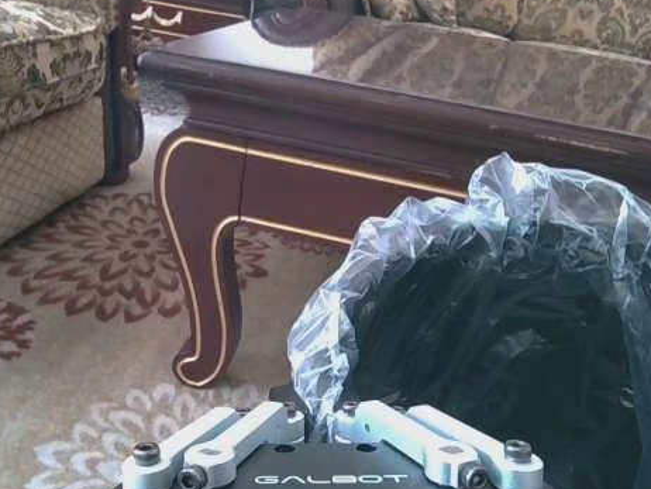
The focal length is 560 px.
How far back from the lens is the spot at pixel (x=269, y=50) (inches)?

approx. 28.3in

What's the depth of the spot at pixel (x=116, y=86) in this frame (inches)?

approx. 53.2in

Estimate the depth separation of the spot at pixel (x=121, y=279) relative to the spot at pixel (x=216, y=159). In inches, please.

approx. 16.3in

